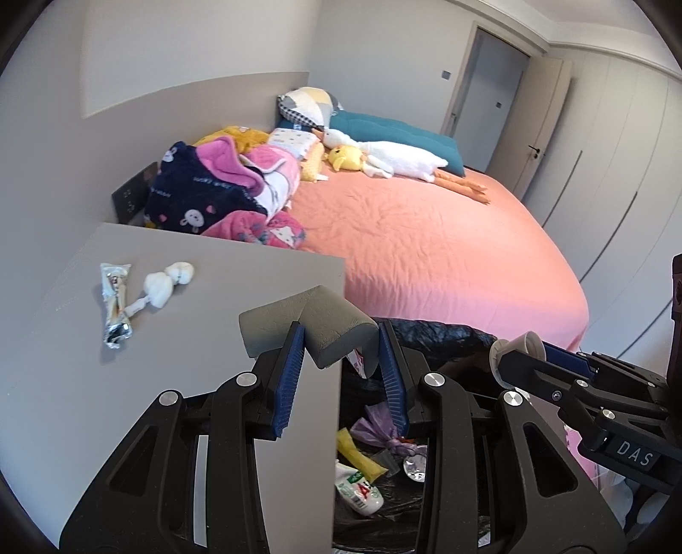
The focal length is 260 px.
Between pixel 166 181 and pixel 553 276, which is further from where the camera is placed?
pixel 553 276

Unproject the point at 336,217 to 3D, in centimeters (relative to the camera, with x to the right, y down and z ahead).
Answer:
(-1.9, -20.4, 99.7)

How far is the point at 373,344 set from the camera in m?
0.115

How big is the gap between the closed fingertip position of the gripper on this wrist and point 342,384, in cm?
42.0

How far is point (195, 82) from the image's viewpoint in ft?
1.716

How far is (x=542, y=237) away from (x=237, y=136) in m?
1.723

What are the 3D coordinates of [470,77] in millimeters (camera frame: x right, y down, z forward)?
(1930, -2889, 2751)

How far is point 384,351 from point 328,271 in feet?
0.920

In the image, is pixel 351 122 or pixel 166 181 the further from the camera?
pixel 351 122

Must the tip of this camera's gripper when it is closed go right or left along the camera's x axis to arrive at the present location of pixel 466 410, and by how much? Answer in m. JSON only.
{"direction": "right", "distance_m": 0.036}

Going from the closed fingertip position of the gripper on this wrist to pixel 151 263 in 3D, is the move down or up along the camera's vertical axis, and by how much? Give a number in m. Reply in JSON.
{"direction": "up", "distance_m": 0.046}

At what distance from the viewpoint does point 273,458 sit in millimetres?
189

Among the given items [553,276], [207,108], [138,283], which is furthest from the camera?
[553,276]

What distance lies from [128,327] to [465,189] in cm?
169.8

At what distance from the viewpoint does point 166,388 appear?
207mm

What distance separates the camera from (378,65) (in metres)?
2.041

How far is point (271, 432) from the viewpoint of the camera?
0.064m

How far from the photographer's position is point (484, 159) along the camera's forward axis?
357.9 cm

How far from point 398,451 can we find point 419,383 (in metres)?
0.471

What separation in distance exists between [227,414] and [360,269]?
2.553ft

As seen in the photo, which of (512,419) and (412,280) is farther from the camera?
(412,280)

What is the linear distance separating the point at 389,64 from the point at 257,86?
1829mm

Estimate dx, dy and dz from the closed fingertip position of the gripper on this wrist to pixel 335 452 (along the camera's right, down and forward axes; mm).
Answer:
(-5, 137, 74)

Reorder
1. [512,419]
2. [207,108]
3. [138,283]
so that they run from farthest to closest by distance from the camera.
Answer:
1. [207,108]
2. [138,283]
3. [512,419]

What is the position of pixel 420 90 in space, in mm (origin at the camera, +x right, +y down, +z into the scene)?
(833, -1905, 2191)

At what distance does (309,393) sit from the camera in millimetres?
244

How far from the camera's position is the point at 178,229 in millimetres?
467
